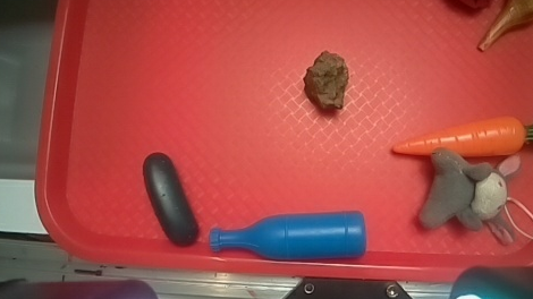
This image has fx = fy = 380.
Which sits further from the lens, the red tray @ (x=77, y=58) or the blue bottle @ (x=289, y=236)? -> red tray
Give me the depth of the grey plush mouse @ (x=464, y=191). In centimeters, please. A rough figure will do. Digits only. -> 28
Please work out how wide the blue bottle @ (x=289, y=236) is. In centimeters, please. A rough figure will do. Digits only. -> 3
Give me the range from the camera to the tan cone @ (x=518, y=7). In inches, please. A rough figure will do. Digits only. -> 12
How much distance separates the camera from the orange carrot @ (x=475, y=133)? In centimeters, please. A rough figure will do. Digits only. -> 30
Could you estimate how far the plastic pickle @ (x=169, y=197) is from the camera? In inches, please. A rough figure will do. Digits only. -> 11
